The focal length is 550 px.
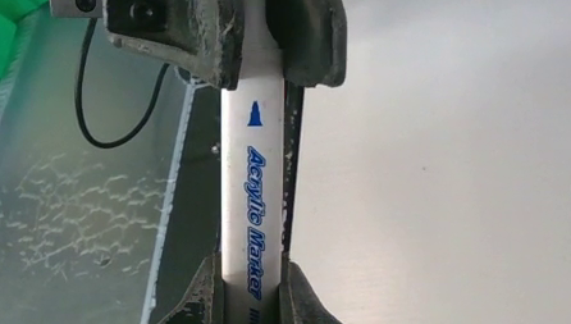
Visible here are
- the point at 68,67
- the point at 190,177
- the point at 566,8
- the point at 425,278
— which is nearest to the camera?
the point at 425,278

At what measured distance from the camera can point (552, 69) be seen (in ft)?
1.252

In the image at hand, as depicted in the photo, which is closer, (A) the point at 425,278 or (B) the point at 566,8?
(A) the point at 425,278

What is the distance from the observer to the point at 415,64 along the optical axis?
441 millimetres

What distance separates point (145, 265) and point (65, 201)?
0.157 metres

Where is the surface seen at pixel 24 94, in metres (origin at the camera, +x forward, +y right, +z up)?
(0.737, -0.351, 0.091)

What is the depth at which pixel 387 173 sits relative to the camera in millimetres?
404

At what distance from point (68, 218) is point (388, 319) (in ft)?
1.181

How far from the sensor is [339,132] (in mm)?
444

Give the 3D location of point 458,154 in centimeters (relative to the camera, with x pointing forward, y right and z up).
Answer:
(38.4, 11.8, 0.4)

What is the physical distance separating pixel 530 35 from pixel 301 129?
0.182m

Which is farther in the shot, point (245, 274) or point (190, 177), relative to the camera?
point (190, 177)

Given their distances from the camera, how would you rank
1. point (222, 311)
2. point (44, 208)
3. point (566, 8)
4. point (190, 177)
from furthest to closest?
point (44, 208), point (190, 177), point (566, 8), point (222, 311)

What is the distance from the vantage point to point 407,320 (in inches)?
13.49

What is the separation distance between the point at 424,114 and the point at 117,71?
0.383 m

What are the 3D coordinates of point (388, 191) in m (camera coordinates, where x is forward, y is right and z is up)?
(0.397, 0.073, -0.022)

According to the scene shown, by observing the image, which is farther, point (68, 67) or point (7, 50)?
point (7, 50)

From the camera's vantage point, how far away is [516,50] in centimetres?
40.3

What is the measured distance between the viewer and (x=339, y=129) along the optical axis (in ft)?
1.463

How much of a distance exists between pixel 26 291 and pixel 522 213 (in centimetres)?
46.1

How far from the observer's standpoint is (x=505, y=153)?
0.368 metres

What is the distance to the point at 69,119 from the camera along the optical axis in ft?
2.120

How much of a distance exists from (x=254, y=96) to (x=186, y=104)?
1.483 feet
